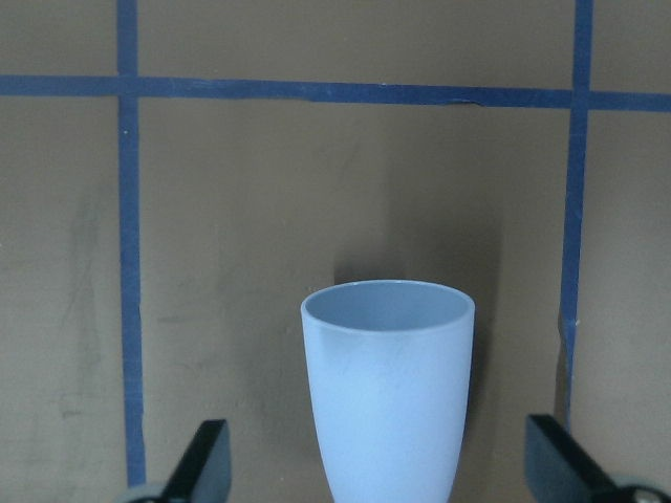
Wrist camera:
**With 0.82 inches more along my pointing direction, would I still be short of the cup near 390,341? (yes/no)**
Yes

